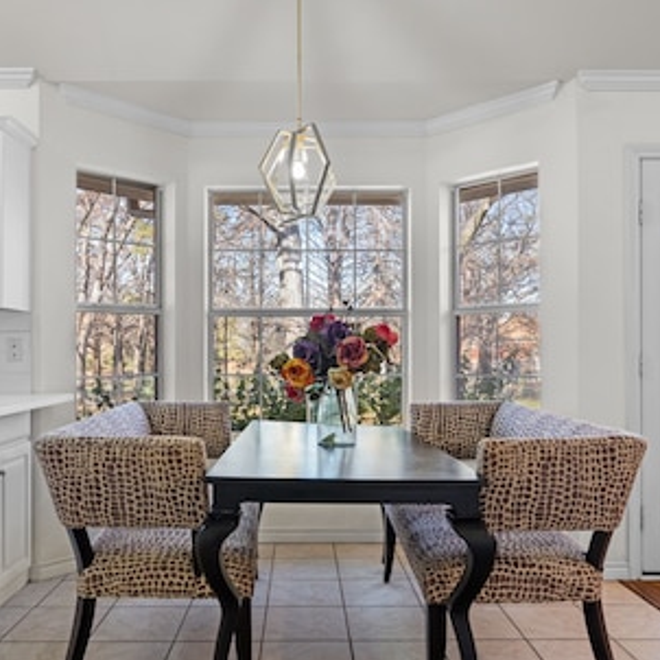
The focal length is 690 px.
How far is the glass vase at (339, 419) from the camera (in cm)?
242.2
